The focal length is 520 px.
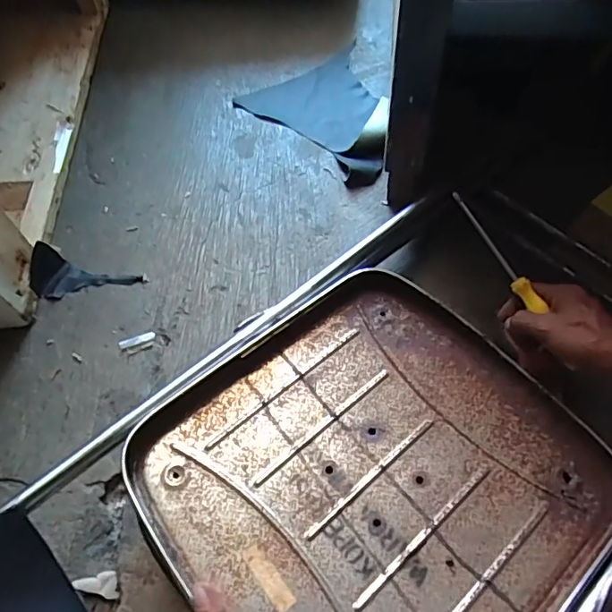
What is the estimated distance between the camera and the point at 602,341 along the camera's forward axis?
469 millimetres

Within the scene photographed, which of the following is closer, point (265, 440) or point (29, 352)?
point (265, 440)

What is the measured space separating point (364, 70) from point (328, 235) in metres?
0.349

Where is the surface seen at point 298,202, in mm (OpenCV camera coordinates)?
(-11, -151, 757)

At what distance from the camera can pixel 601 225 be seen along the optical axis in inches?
26.54

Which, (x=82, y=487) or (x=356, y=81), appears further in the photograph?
(x=356, y=81)

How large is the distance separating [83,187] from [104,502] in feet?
1.525

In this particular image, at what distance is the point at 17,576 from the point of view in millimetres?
464

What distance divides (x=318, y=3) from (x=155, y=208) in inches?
21.05

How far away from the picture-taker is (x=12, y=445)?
1.964 feet

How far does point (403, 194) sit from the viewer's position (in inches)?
28.97

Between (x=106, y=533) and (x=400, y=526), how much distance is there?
314mm

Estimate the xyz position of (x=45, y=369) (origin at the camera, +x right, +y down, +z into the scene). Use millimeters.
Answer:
(-324, 78, 643)

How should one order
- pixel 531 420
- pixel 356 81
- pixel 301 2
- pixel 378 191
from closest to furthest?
pixel 531 420 < pixel 378 191 < pixel 356 81 < pixel 301 2

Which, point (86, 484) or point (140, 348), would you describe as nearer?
point (86, 484)

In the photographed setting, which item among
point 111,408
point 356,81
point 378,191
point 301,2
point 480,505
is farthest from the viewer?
point 301,2

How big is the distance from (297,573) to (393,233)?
1.337 feet

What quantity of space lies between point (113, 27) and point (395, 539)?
0.998 m

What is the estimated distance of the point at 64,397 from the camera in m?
0.626

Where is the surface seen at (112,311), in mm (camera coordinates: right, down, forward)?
(-253, 8, 676)

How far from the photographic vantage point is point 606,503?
497 mm

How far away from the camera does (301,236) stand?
2.393ft

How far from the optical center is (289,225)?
2.416 feet
